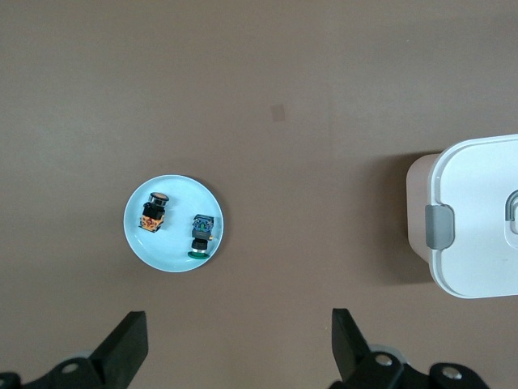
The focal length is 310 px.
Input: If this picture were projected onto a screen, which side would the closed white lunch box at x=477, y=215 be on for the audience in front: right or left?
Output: Right
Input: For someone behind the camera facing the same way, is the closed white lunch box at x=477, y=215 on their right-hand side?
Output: Yes
